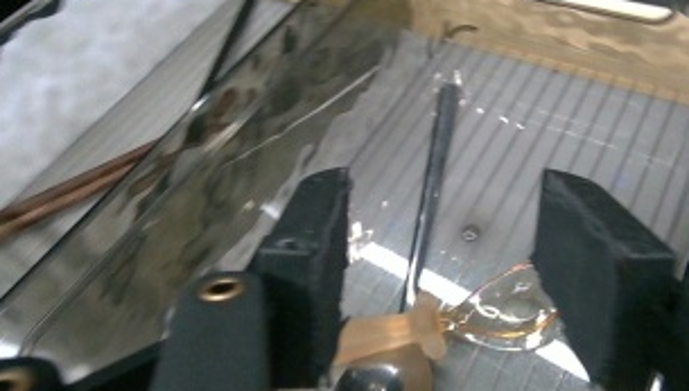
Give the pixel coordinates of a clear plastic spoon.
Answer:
[504, 310]

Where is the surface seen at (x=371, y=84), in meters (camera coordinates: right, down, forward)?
(0.015, -0.060, 0.265)

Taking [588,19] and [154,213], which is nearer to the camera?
[154,213]

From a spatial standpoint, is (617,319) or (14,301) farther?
(14,301)

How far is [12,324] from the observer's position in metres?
0.17

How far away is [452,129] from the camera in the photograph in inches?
9.83

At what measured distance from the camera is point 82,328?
17.1 cm

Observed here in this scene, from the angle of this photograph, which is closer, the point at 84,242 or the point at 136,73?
the point at 84,242

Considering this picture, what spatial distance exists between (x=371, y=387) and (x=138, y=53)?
0.864ft

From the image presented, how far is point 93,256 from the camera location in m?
0.18

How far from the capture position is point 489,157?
235 millimetres

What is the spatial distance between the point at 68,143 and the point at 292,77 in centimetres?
18.3

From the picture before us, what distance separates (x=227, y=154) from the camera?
0.21 m

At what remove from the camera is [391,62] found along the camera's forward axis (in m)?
0.27

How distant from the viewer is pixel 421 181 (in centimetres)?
23.8

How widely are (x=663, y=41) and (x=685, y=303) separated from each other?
8.19 inches

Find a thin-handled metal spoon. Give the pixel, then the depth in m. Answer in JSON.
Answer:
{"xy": [430, 179], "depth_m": 0.237}

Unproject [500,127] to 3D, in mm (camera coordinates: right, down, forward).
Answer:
(80, -35, 242)

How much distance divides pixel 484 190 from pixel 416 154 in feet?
0.13
